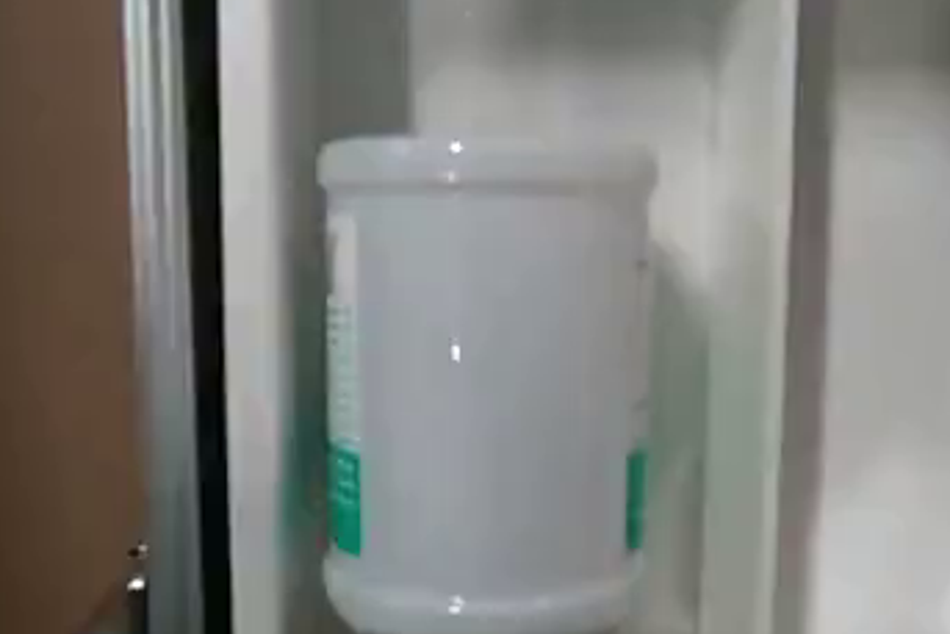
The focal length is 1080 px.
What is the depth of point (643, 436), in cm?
14.1
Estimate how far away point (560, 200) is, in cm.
12.4
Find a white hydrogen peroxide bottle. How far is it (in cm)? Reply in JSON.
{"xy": [486, 405], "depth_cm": 12.5}
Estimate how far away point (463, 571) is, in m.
0.128
